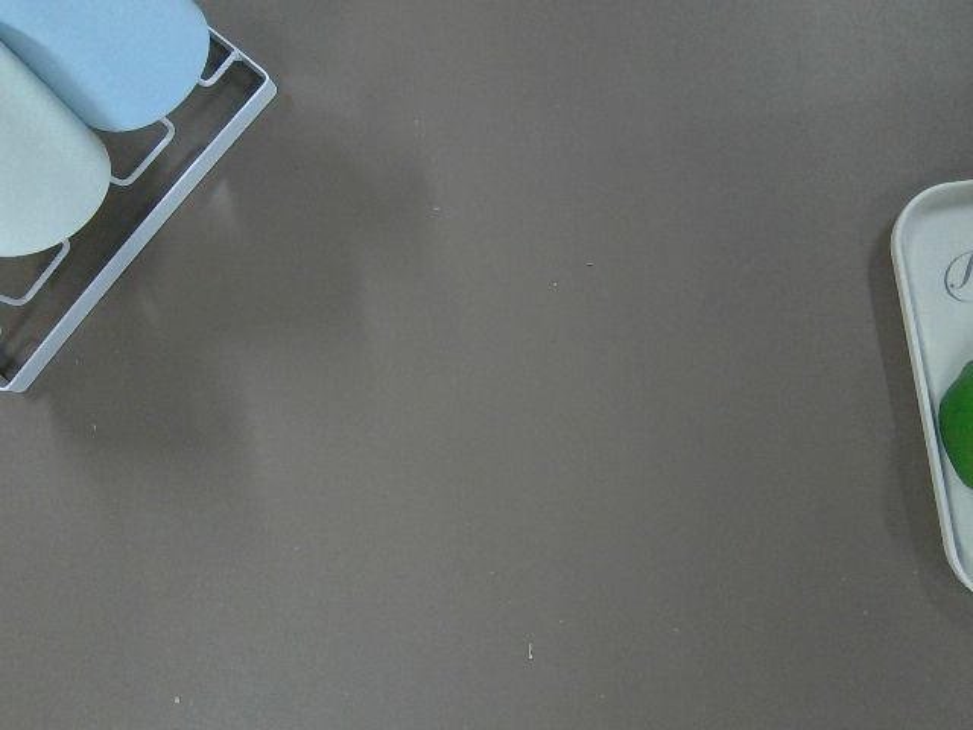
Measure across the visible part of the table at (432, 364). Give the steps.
Actual size ≈ 46.4 cm
Edge pixels: (53, 364), (908, 364)
Apparent size = 908 - 53 = 855 px
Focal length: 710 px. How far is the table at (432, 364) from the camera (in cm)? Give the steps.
Distance = focal length · actual size / apparent size = 710 · 46.4 / 855 = 38.5 cm
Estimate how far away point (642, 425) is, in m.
0.376
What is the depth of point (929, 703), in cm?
35.5
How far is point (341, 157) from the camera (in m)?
0.398
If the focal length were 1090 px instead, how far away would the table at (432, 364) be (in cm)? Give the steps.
Distance = focal length · actual size / apparent size = 1090 · 46.4 / 855 = 59.2 cm
